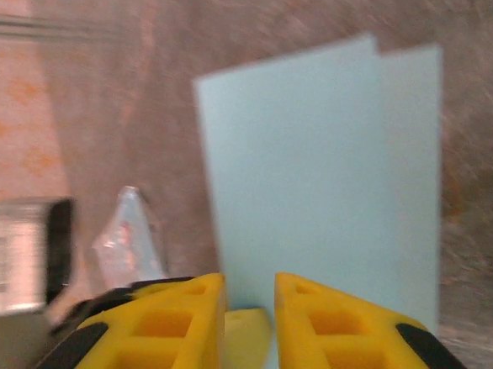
fingertip distance (the paper @ (314,176)) ... 55 millimetres
